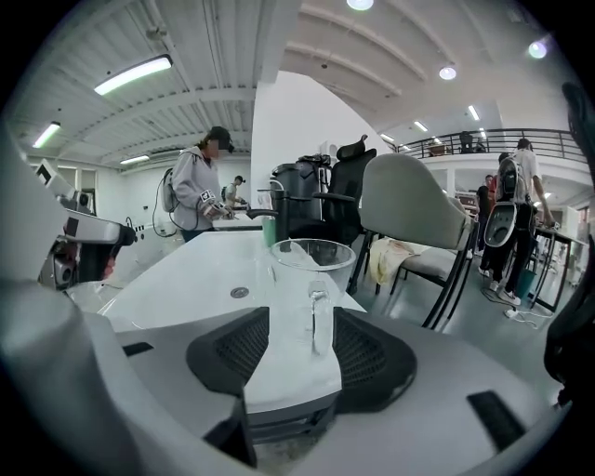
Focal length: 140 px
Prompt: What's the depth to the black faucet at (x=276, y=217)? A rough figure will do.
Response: 379 mm.

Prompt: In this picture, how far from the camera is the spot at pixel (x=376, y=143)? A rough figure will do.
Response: 2794 mm.

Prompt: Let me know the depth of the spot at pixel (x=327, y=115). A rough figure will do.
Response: 2271 mm.

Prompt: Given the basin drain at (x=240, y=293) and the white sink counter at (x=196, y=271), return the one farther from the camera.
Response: The white sink counter.

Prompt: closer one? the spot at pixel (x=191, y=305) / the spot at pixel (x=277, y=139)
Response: The spot at pixel (x=191, y=305).

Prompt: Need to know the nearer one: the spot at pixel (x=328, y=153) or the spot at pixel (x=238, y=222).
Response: The spot at pixel (x=238, y=222).

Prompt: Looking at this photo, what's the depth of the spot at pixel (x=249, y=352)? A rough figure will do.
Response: 72 mm.

